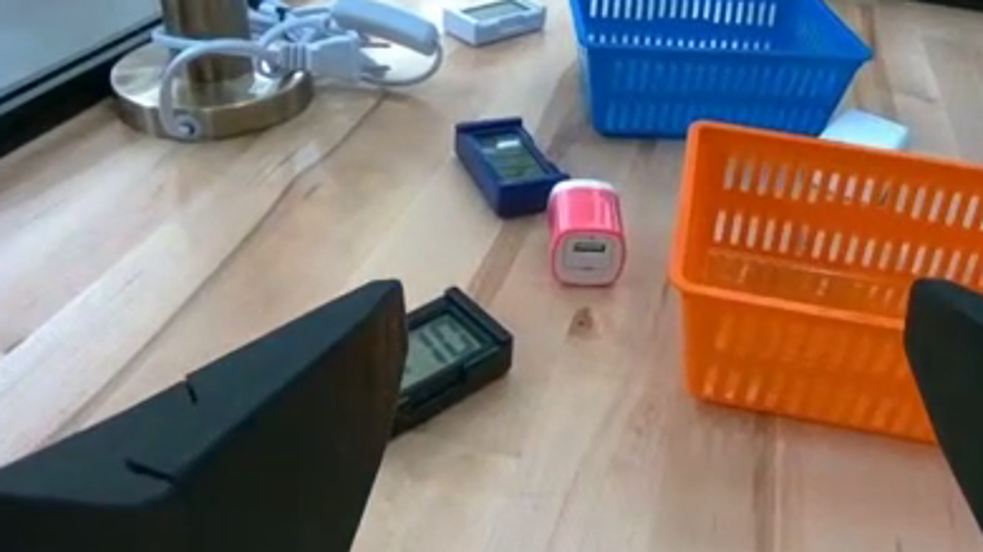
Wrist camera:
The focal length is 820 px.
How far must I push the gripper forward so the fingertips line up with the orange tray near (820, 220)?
20.3 cm.
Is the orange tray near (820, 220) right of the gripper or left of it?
Right.
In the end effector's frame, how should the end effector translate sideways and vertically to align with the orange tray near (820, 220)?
Right: 8.1 cm and down: 7.6 cm.
